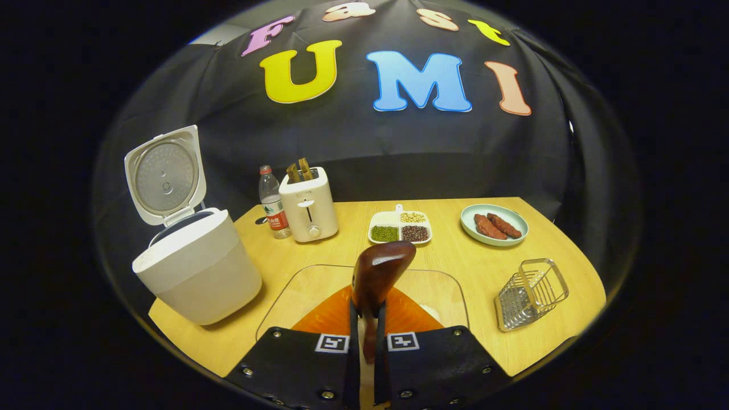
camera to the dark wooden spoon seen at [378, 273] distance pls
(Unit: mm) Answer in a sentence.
The range from the camera to the dark wooden spoon seen at [378, 273] is 82mm.
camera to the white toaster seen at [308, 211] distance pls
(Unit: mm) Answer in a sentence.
The range from the camera to the white toaster seen at [308, 211] is 406mm.
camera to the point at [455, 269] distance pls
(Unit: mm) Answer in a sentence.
The range from the camera to the point at [455, 269] is 321mm.
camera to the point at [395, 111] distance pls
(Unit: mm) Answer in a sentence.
The range from the camera to the point at [395, 111] is 525mm.
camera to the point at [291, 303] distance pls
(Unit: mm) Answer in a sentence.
The range from the camera to the point at [291, 303] is 270mm.
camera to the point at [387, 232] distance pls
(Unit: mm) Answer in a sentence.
The range from the camera to the point at [387, 232] is 459mm.
